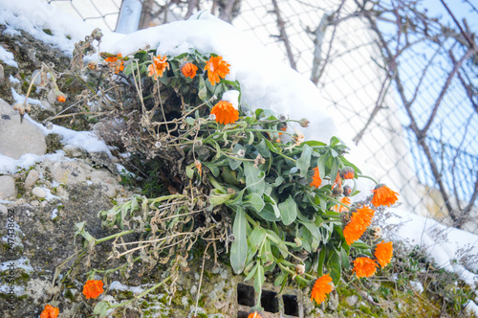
Operator: Checking: how far is the green leaf at [239, 241] from my camera right now? Measure in centimeters. Reply in plain English.
Robot: I'd say 81.9 centimeters.
Operator: Which of these is closer to the viewer: the orange flower at [358, 224] or point [420, 258]? Reply in plain English.
Robot: The orange flower at [358, 224] is nearer the lens.
Operator: Range to the flower cluster at [321, 288]? Measure in centimeters. Reply in plain English.
Robot: That's 84.4 centimeters.
Operator: How far is the flower cluster at [321, 288] located from the orange flower at [358, 224]? Measure in centimeters. Reply in plain English.
Robot: Somewhere around 13.9 centimeters.
